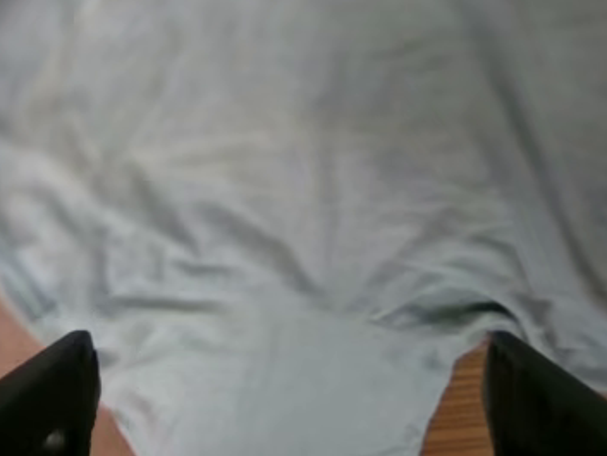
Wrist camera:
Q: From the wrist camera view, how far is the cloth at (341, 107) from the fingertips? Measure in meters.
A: about 0.154m
